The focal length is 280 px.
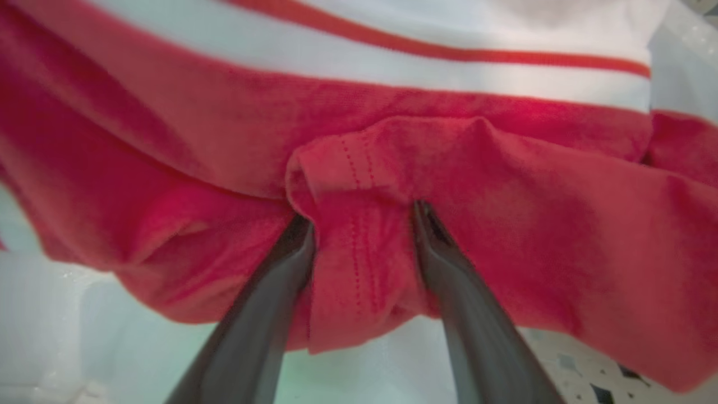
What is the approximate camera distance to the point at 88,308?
91mm

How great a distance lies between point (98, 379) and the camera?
0.092 meters

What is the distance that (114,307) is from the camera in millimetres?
97

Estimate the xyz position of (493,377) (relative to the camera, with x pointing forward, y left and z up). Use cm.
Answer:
(5.7, -2.9, -4.0)

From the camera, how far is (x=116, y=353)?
9.7 cm

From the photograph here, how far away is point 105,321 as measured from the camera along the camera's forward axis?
0.312 ft

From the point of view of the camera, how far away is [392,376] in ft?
0.392

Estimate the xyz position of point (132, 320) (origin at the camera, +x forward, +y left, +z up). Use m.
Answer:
(0.101, 0.089, -0.050)

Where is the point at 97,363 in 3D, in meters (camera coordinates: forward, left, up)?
(0.093, 0.097, -0.064)

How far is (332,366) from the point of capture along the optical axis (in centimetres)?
11.6

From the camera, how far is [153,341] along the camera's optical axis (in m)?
0.103

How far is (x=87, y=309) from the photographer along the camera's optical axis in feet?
0.300
